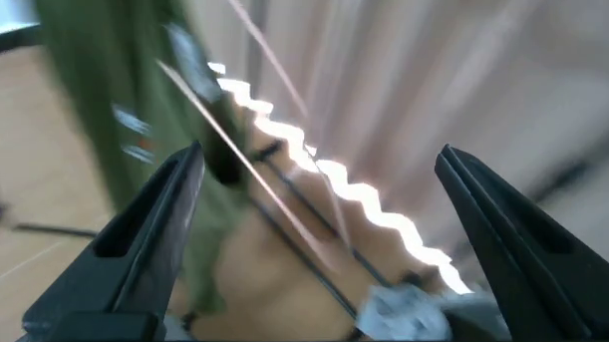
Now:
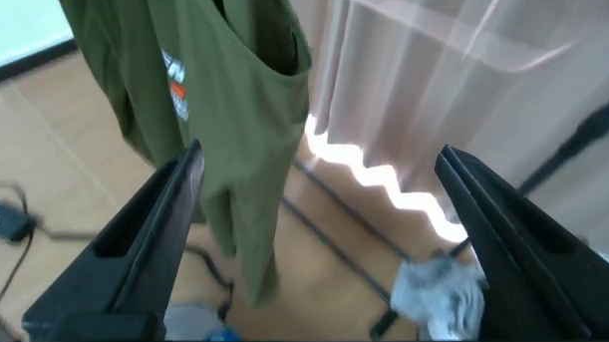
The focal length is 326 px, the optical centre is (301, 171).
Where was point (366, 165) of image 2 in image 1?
[349, 181]
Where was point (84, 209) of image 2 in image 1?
[52, 200]
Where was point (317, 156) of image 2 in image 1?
[297, 164]
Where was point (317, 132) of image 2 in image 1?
[300, 142]
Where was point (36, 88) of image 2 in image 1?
[12, 67]
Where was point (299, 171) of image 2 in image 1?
[277, 178]
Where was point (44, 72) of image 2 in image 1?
[22, 51]
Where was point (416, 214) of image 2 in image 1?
[390, 232]
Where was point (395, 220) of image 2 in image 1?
[368, 236]
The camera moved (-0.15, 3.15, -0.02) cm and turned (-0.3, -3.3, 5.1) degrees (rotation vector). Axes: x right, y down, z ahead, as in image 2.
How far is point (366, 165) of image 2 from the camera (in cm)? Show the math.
In image 1: (349, 181)
Lens distortion: small
With the camera's turn undone = (349, 181) rotated by (0.3, 3.3, -5.1) degrees = (369, 174)
Disparity in y = 174 - 165 = 9 px, too small to triangulate
Depth: about 122.7 cm
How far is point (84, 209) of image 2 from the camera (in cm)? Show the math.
In image 1: (52, 200)
Lens distortion: small
With the camera's turn undone = (52, 200) rotated by (0.3, 3.3, -5.1) degrees = (84, 217)
Disparity in y = 217 - 209 = 8 px, too small to triangulate
Depth: about 115.6 cm
